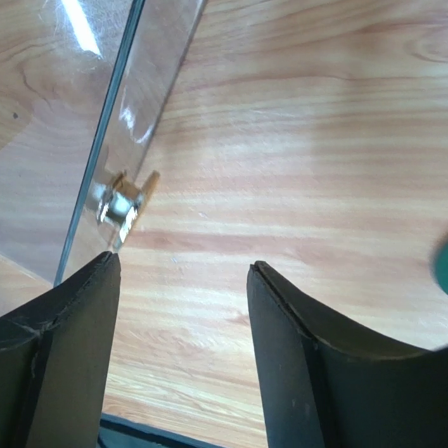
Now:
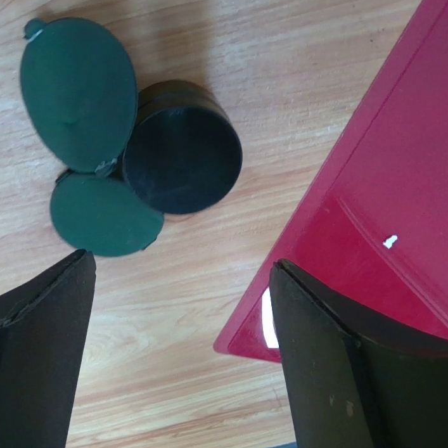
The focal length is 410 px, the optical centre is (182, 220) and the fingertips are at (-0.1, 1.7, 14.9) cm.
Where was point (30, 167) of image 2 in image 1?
[439, 205]
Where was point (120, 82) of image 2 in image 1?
out of view
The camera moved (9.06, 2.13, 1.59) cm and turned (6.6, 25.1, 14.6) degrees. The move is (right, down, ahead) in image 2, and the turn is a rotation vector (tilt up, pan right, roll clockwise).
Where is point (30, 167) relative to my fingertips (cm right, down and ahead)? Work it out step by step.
Same point in image 1: (439, 205)
Lens distortion: small
With the camera's turn undone = (439, 205) rotated by (-6.6, -25.1, -14.6) degrees = (229, 217)
Disparity in x = 229 - 30 = 199 px
Pixels from centre = 229 - 182 = 47 px
Depth = (focal length · move right - pixels from centre · move ahead) / disparity = (410 · 9.06 - 47 · 1.59) / 199 = (3714.6 - 74.73) / 199 = 3639.87 / 199 = 18.3 cm
Right of the camera = (x - centre x) · depth / focal length = (30 - 182) · 18.3 / 410 = -6.8 cm
Down from the camera = (y - centre y) · depth / focal length = (167 - 220) · 18.3 / 410 = -2.4 cm
Offset = (right, down, depth) - fingertips = (-6.8, -2.4, 18.3) - (-0.1, 1.7, 14.9) = (-6.7, -4.1, 3.4) cm
Would closing now pinch that exact spot? no
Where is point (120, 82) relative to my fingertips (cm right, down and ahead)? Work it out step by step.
Same point in image 1: out of view, so can't triangulate
Estimated depth ≈ 14.7 cm
Right of the camera = (x - centre x) · depth / focal length = (120 - 182) · 14.7 / 410 = -2.2 cm
Down from the camera = (y - centre y) · depth / focal length = (82 - 220) · 14.7 / 410 = -4.9 cm
Offset = (right, down, depth) - fingertips = (-2.2, -4.9, 14.7) - (-0.1, 1.7, 14.9) = (-2.1, -6.6, -0.2) cm
Would closing now pinch that exact spot? no
